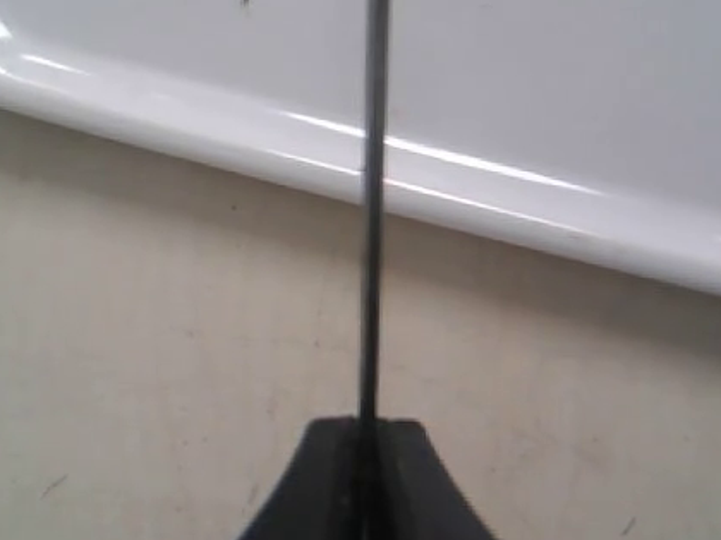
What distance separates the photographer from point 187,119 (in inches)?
7.48

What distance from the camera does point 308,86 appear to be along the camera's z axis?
19.4 centimetres

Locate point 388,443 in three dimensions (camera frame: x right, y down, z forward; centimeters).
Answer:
(0.4, 2.2, 10.6)

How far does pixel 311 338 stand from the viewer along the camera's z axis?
192mm

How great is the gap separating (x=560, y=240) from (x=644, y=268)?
19 mm

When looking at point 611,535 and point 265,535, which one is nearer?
point 265,535

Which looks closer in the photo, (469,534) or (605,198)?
(469,534)

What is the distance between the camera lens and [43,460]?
19.3 cm

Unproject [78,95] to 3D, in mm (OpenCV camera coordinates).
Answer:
(-64, -39, 191)

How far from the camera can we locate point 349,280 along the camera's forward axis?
192 mm

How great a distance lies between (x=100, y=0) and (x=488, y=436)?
0.13 meters

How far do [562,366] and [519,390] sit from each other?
1.1 centimetres

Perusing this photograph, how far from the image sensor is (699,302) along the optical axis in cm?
18.8

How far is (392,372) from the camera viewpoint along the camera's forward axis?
19.0 centimetres

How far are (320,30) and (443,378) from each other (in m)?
0.09

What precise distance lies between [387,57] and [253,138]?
0.04m

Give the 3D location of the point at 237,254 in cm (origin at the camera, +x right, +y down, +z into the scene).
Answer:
(-2.8, -0.4, 19.4)

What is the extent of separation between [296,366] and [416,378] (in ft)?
0.09

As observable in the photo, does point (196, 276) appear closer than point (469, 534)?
No

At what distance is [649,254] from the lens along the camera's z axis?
18.3cm

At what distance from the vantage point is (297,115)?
0.635 feet
